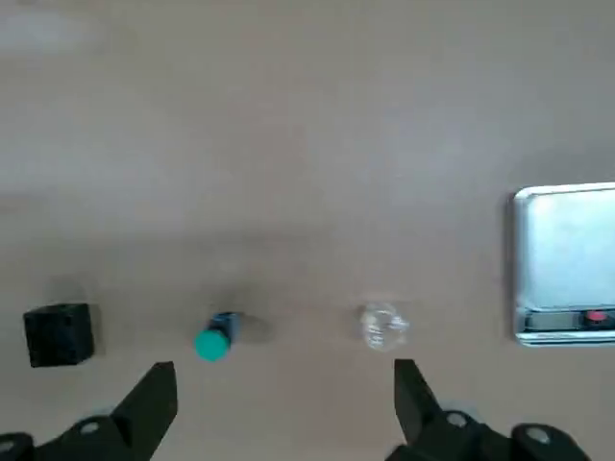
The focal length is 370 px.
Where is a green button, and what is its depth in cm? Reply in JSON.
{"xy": [213, 340], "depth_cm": 43.3}
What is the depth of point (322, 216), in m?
0.49
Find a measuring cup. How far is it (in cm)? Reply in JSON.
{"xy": [382, 325], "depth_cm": 49.5}
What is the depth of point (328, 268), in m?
0.49
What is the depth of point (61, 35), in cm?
48.9
